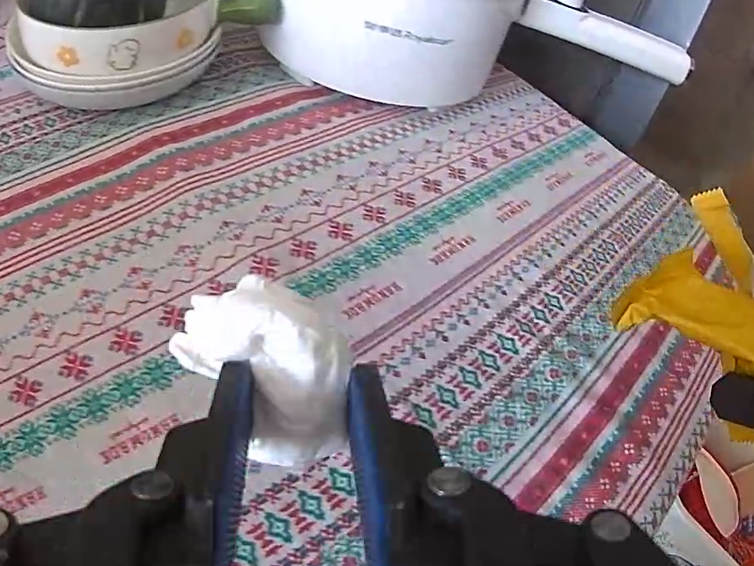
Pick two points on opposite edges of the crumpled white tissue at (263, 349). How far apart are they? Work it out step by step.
Actual span ≈ 4.8 cm
Edges: (222, 294), (337, 449)
Span in the image = √((337 - 222)² + (449 - 294)²) = 193 px
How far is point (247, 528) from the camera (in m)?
0.204
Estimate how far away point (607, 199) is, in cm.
39.3
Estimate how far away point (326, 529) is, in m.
0.209
